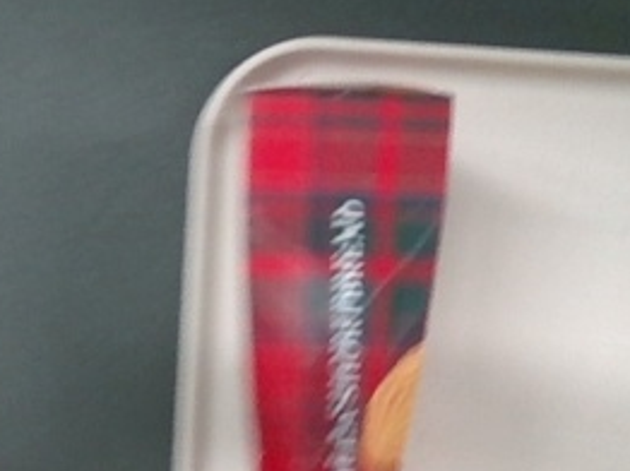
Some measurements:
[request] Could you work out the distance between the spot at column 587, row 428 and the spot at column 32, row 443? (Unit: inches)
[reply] 6.9in
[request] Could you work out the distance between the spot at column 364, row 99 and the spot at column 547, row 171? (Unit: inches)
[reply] 4.3in
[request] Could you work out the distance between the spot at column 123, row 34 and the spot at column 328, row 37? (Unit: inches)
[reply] 2.4in
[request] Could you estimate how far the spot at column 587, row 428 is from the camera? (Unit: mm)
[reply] 301mm
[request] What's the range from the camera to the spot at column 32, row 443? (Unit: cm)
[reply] 28.3cm
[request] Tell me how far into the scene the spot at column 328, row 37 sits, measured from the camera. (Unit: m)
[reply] 0.288m
